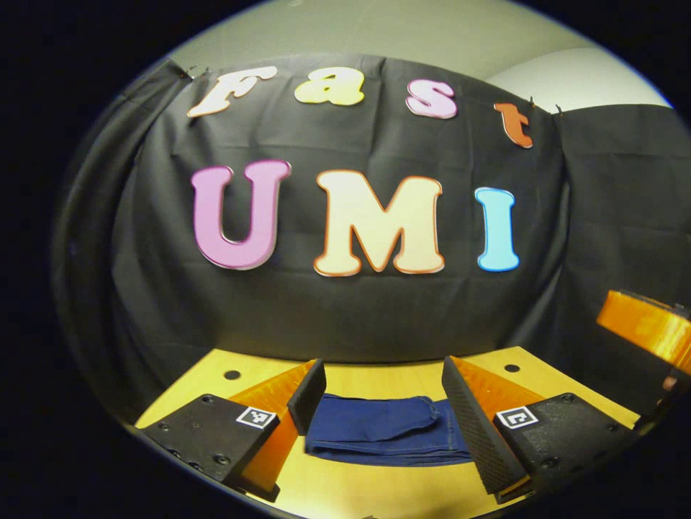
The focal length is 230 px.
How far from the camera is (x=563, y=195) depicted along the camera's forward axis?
1.809ft

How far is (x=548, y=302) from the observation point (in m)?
0.566

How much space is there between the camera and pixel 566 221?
551mm

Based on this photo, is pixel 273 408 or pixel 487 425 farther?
pixel 273 408

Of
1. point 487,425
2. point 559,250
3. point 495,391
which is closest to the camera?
point 487,425

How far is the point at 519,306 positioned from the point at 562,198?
51.7 centimetres

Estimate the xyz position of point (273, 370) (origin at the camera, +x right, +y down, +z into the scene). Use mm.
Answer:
(-225, 359, 577)

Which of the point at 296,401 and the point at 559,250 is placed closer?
the point at 296,401

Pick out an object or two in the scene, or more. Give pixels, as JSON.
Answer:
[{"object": "wooden table", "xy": [366, 494]}, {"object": "dark blue jeans", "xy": [384, 429]}]

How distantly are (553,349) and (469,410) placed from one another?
93.6 cm

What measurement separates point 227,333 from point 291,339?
0.219 metres

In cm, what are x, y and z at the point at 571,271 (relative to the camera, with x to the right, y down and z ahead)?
(82.3, 4.7, 54.0)

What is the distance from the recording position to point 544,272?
57.6 cm

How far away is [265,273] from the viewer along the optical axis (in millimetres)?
572

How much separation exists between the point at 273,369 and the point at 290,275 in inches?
12.76

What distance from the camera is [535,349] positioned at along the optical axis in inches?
23.15

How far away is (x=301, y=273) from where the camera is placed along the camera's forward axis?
0.569m

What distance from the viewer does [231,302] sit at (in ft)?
1.968
